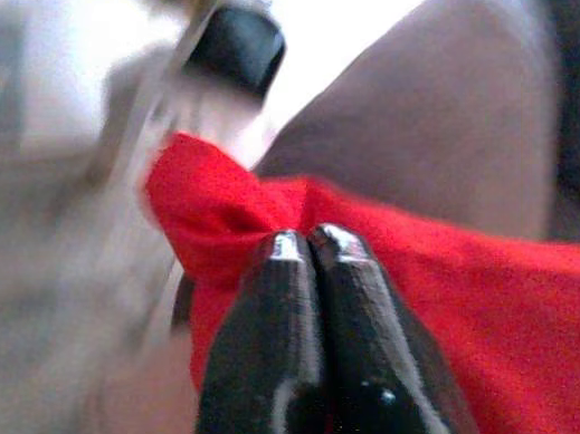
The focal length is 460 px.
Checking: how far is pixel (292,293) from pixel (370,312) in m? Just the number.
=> 0.011
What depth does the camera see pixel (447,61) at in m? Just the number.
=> 0.396
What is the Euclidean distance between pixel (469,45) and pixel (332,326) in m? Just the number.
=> 0.449
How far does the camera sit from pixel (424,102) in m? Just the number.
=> 0.342
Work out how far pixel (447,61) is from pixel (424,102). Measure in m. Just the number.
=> 0.081
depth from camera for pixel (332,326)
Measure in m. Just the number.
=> 0.066
